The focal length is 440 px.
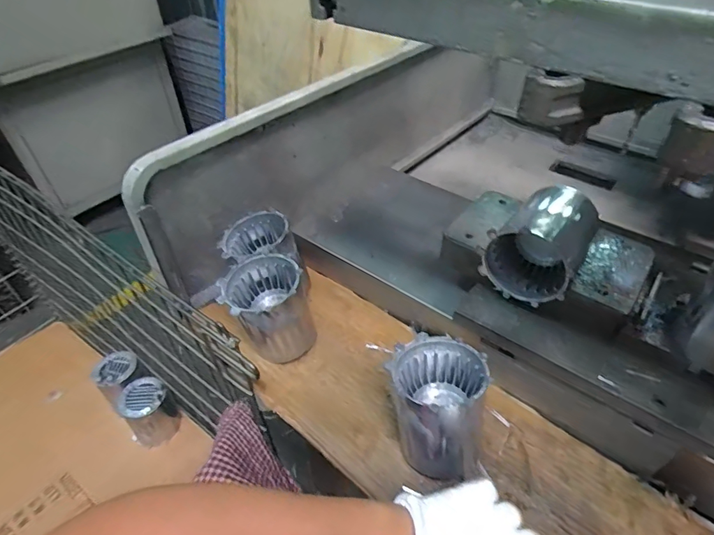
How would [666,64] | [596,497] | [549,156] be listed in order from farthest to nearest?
[549,156] → [596,497] → [666,64]

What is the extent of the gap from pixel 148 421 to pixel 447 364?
646 mm

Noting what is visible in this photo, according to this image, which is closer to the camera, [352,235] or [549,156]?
[352,235]

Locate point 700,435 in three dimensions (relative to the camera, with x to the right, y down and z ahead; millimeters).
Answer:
(314, 154, 403)

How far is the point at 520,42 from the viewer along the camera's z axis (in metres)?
0.264

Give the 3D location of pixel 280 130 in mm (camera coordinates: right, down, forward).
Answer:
(-113, -203, 651)

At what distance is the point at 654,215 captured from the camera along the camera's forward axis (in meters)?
0.894

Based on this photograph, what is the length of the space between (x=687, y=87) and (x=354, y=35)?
1405 mm

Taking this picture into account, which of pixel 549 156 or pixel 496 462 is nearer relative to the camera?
pixel 496 462

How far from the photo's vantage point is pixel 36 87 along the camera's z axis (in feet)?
4.963

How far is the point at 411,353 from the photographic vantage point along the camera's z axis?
0.468 m

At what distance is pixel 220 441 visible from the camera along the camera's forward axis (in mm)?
446

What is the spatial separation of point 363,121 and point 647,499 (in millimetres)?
696

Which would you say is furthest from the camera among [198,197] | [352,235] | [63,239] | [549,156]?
[549,156]

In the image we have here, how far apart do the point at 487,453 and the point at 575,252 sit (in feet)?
0.781

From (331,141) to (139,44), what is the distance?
59.34 inches

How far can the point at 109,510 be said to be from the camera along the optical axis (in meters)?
0.315

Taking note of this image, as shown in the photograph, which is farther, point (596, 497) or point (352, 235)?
point (352, 235)

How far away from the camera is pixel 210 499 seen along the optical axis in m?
0.319

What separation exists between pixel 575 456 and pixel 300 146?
56.7 centimetres

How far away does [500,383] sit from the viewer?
1.750 feet

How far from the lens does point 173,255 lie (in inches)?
23.62

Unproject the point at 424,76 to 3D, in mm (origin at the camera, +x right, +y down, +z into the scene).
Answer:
(143, -402, 927)
